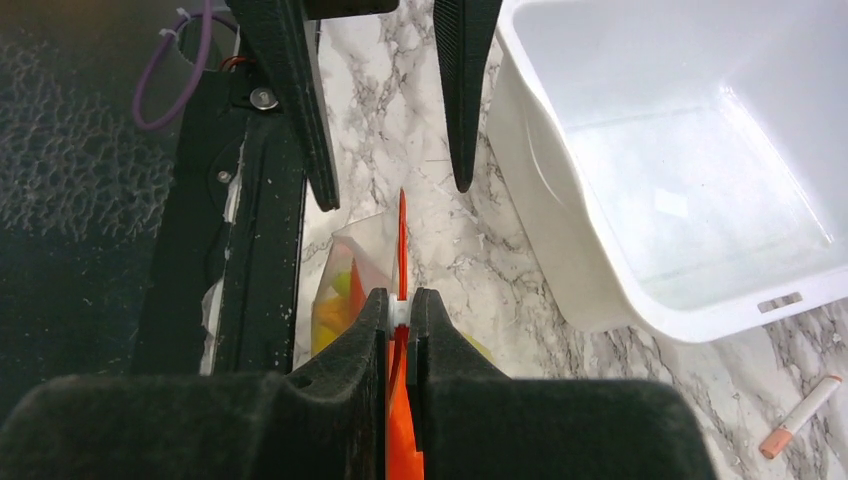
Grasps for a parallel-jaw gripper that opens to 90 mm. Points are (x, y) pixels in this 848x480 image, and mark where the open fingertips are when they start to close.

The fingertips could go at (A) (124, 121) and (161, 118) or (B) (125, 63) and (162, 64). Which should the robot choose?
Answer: A

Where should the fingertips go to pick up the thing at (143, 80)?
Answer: [[126, 103], [157, 100]]

